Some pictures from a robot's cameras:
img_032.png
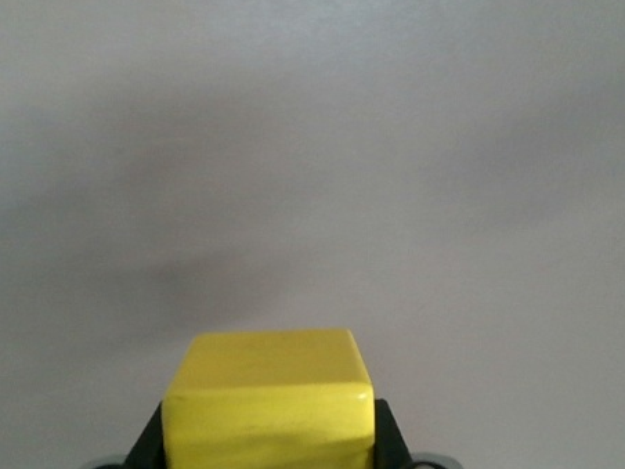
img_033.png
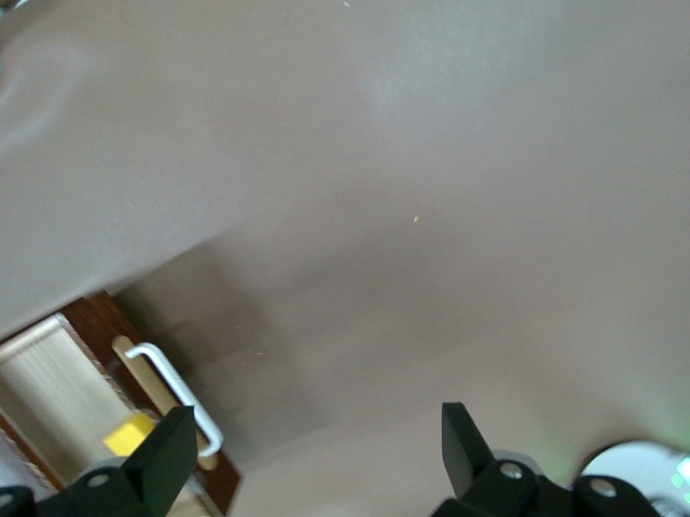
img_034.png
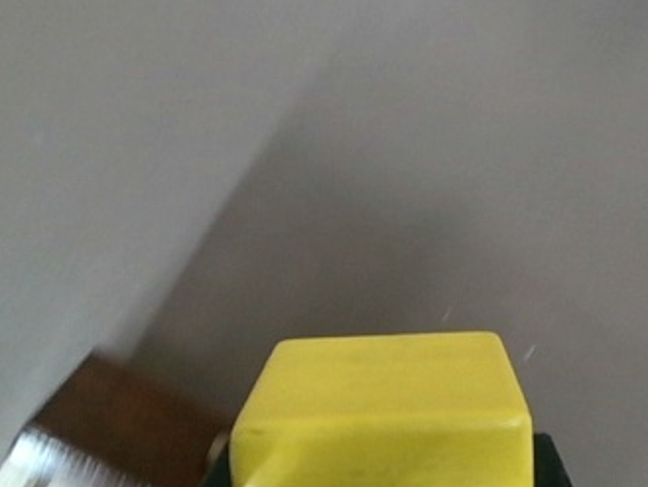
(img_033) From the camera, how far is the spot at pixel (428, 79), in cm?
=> Looks like 50.7 cm.
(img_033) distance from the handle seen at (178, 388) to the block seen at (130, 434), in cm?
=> Close to 8.2 cm.
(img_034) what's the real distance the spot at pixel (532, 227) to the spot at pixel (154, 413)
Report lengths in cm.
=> Close to 22.4 cm.
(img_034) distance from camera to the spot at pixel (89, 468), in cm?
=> I'd estimate 25.7 cm.
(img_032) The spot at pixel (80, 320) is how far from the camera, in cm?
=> That's 33.1 cm.
